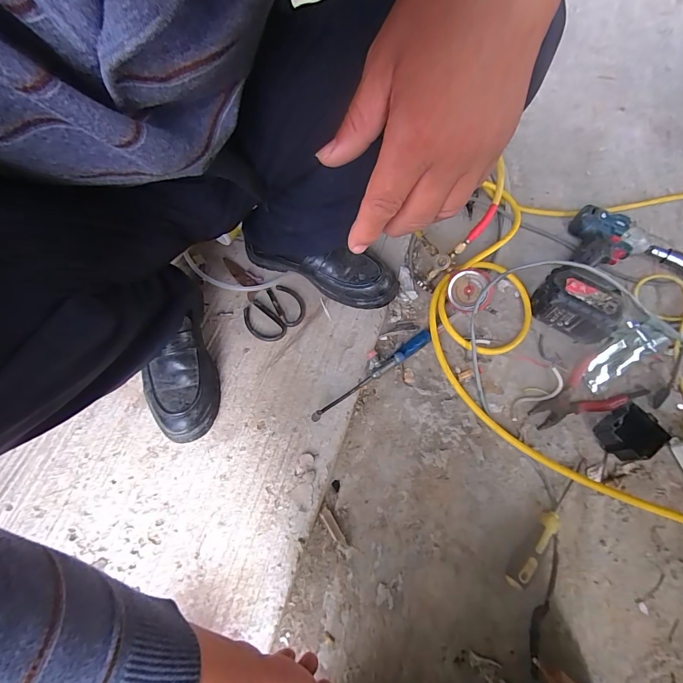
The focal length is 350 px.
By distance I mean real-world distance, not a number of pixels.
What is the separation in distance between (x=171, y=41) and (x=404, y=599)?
0.60 metres

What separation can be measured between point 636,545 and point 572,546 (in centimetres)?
9.1

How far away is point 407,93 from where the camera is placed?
0.599 ft

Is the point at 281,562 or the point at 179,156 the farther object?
the point at 281,562

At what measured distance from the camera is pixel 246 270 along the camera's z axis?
66.3 centimetres

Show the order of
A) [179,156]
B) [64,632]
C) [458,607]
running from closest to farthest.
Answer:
[64,632] < [179,156] < [458,607]

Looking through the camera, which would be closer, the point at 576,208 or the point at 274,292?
the point at 274,292

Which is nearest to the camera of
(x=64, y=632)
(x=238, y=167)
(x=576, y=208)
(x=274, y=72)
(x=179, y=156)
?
(x=64, y=632)

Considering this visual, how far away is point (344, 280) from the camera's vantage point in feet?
1.94

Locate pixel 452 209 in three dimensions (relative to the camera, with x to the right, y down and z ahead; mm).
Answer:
(76, -91, 242)

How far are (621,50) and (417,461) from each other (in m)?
1.24

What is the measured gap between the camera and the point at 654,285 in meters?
0.65

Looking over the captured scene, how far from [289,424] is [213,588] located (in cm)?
22.8

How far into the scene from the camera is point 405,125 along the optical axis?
187mm

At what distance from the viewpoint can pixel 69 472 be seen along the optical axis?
20.67 inches

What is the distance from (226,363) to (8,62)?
1.526ft

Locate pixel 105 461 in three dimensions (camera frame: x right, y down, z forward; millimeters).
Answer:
(-357, 182, 532)

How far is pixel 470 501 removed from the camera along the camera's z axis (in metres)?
0.50

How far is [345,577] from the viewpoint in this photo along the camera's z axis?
0.47m

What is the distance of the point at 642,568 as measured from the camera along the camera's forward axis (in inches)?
18.53

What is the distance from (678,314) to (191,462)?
84.2 cm

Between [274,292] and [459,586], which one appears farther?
[274,292]

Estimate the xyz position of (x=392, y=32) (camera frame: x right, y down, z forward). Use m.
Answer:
(0.027, -0.163, 0.185)
